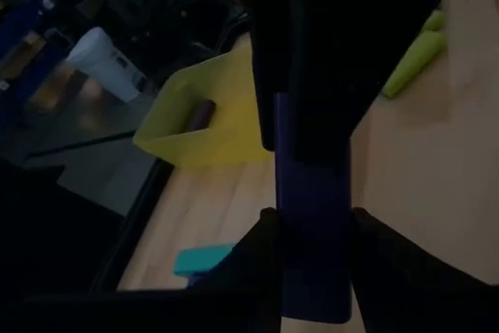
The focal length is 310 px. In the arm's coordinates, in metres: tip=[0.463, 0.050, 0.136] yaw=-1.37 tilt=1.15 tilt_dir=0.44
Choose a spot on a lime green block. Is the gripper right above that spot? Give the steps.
Lime green block: at (428, 44)
Spot straight below the gripper: (317, 223)
Offset right in the image ≈ 0.086 m
Offset up in the image ≈ 0.222 m
Image right, in the arm's axes = (cos(yaw), sin(yaw)) = (cos(-1.37), sin(-1.37)) = (0.199, -0.980)
Image up, in the arm's axes = (-sin(yaw), cos(yaw)) = (0.980, 0.199)
Move = offset right · image right + offset up · image up = 0.086 · (0.199, -0.980) + 0.222 · (0.980, 0.199) = (0.235, -0.040) m
New position = tip + move = (0.463, 0.050) + (0.235, -0.040) = (0.698, 0.010) m
Length of the move = √(0.235² + (-0.040)²) = 0.238 m
Lined up (within 0.02 m)? 0.238 ≥ 0.02, so no
